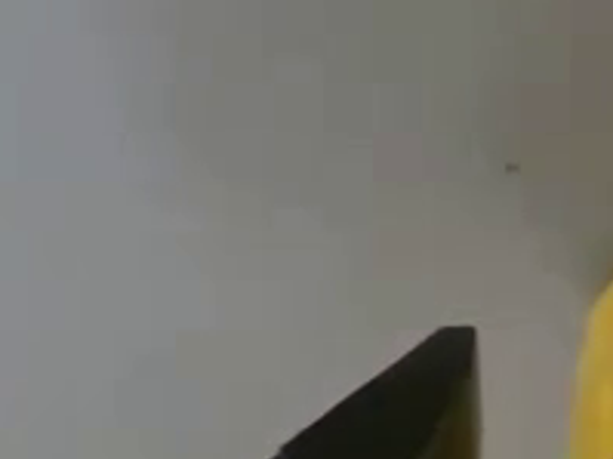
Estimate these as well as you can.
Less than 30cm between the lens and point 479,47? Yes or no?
Yes
